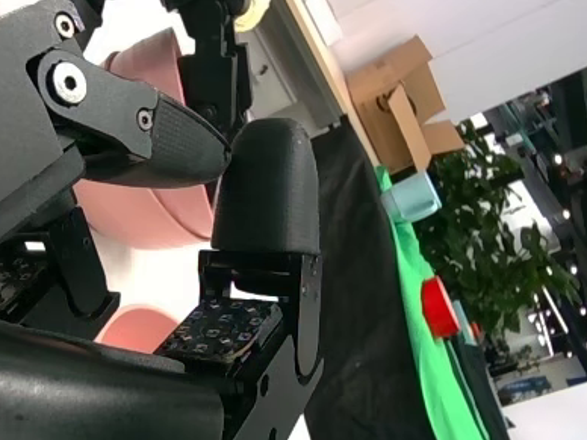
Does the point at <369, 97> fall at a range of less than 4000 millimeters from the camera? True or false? true
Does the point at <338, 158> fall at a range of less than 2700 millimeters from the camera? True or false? true
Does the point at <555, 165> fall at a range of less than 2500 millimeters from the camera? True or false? false
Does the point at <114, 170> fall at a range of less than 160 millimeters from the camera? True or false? true
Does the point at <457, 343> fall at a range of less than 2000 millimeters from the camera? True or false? true
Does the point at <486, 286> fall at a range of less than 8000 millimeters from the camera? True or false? true
